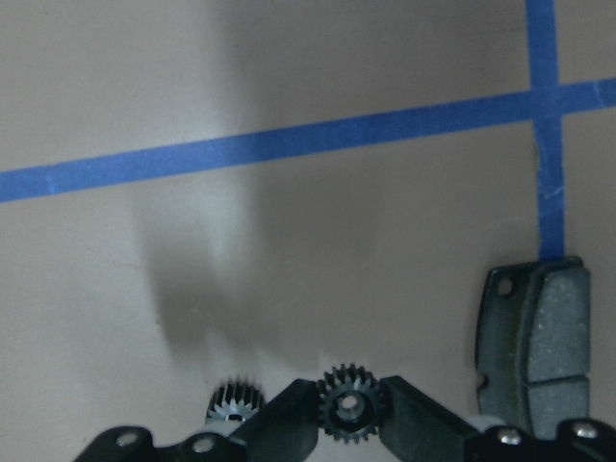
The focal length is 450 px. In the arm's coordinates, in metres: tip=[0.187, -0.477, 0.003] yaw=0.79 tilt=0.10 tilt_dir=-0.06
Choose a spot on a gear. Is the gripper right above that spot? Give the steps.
Gear: at (349, 392)
Where the gripper would land: (340, 375)
Error right in the image ≈ -0.001 m
Error up in the image ≈ 0.014 m, after correcting for the viewing angle (in raw pixels, the point is below the landing spot)
Image right, in the arm's axes = (cos(yaw), sin(yaw)) = (cos(0.79), sin(0.79)) = (0.704, 0.710)
Image up, in the arm's axes = (-sin(yaw), cos(yaw)) = (-0.710, 0.704)
Move = error right × image right + error up × image up = -0.001 × (0.704, 0.710) + 0.014 × (-0.710, 0.704) = (-0.011, 0.009) m
Goal = tip + move = (0.187, -0.477) + (-0.011, 0.009) = (0.176, -0.468) m
Distance to move = √((-0.011)² + 0.009²) = 0.014 m
Lined up (within 0.02 m)? 0.014 < 0.02, so yes
